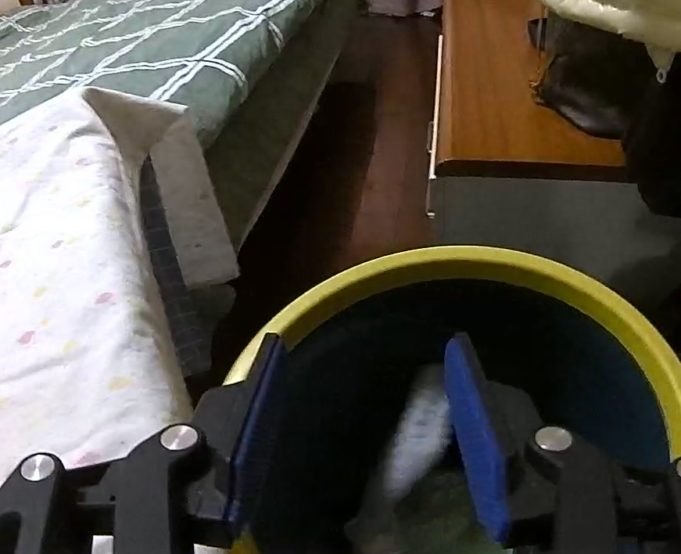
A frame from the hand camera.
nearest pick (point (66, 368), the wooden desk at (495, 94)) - Point (66, 368)
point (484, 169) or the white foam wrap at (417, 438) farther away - Point (484, 169)
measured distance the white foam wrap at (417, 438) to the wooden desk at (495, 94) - 20.8 inches
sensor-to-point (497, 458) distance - 3.0 inches
